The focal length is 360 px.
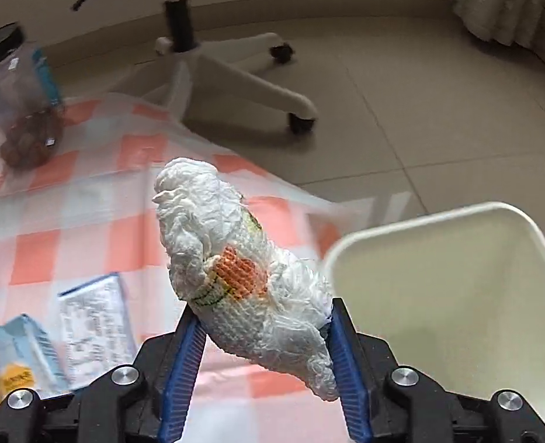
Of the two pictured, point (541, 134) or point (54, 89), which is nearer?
point (54, 89)

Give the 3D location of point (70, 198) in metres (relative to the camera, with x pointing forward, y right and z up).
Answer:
(0.329, -0.207, 0.024)

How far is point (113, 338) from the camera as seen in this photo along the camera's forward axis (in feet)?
0.739

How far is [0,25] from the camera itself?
84.8 cm

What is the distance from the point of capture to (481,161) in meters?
0.705

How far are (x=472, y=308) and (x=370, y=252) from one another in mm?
203

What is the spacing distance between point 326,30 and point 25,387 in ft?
3.964

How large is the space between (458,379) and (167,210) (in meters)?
0.482

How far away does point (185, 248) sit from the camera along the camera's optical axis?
0.316 ft

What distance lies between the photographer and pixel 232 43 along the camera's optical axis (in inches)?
30.52

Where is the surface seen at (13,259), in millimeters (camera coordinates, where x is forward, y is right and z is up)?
(290, -257, -38)

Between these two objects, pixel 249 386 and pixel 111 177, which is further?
pixel 111 177

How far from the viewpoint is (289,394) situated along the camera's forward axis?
8.74 inches

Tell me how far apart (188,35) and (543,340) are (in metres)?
0.781

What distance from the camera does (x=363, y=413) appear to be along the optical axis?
7.0 cm

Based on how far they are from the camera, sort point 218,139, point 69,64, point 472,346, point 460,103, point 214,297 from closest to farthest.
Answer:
1. point 214,297
2. point 472,346
3. point 218,139
4. point 460,103
5. point 69,64

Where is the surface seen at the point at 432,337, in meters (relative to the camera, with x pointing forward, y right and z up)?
(0.452, 0.225, -0.163)

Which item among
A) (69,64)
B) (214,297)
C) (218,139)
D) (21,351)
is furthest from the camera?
(69,64)

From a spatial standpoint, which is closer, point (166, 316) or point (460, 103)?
point (166, 316)

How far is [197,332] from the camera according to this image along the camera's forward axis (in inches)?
4.00

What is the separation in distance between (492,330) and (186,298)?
1.302 ft

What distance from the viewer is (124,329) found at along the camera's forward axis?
230 millimetres

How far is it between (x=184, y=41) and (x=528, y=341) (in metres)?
0.774
